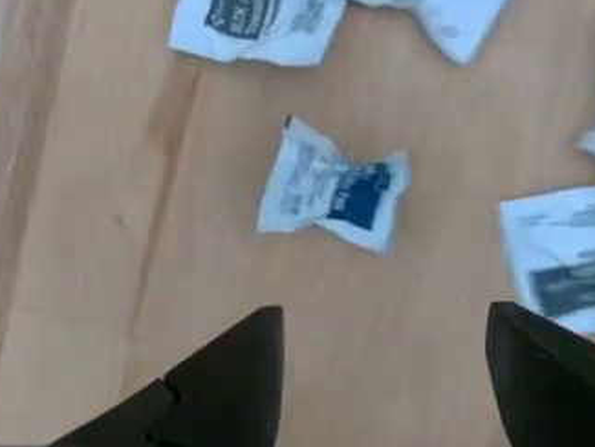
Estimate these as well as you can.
### What depth does the camera see pixel (x=231, y=251) at? Give it in m. Answer in a sentence.
It's about 0.213m away.

### Please estimate how far the crumpled blue-printed packet at pixel (x=332, y=191) lies from pixel (x=19, y=145). Give it in m. Answer in a sentence.
It's about 0.111m.

### Distance of pixel (x=22, y=250) from the lens? Give it in m. Tell me briefly.
Depth: 0.219m.

### From this vantage point, how far off is the crumpled blue-printed packet at pixel (x=332, y=191)? Give it in m. Answer in a sentence.
The crumpled blue-printed packet at pixel (x=332, y=191) sits about 0.205m away.

### For the log: distance between pixel (x=343, y=61) and pixel (x=579, y=101)? Give it in m. Answer in a sentence.
I'd say 0.081m.

### Give me the range from the camera to pixel (x=531, y=114). Give it in m. Tell me briefly.
Around 0.198m.

### Where along the depth axis is pixel (x=19, y=145), counting from the camera? Give it in m. Answer in a sentence.
The camera is 0.213m from pixel (x=19, y=145).

